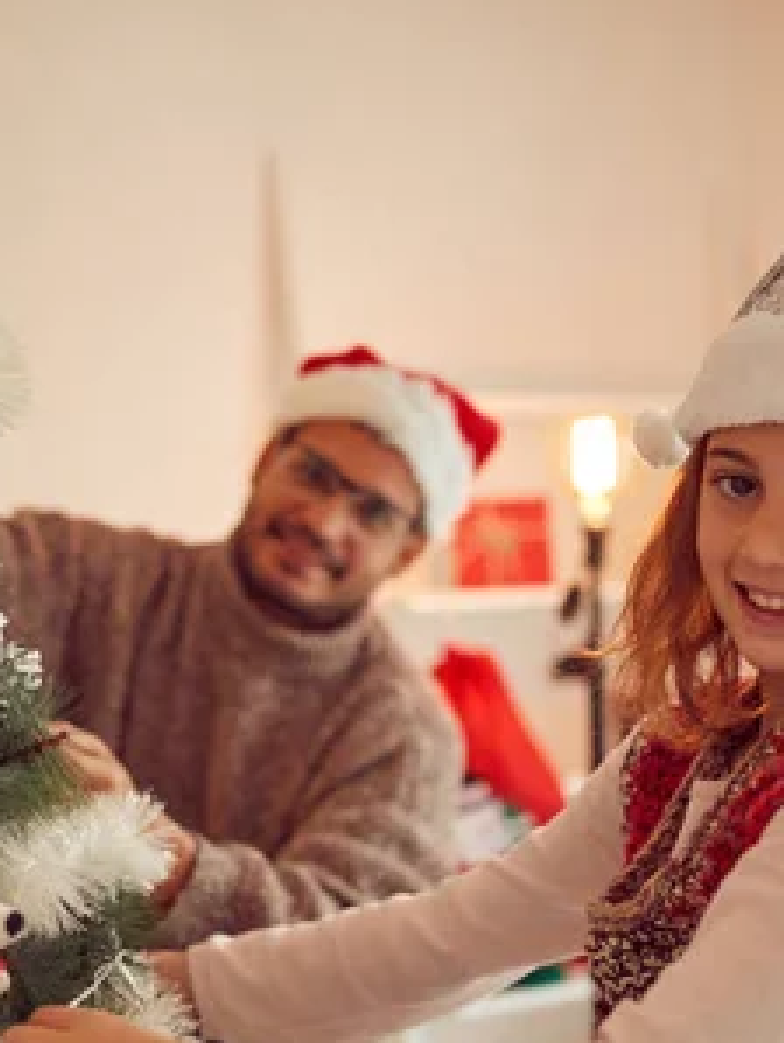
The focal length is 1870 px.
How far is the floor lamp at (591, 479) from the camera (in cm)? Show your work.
Opposite edges: (593, 415), (593, 527)
True size ≈ 20.6 cm
Apparent size = 527 − 415 = 112 px
Depth = focal length × true size ÷ apparent size = 1870 × 20.6 ÷ 112 = 343.9 cm
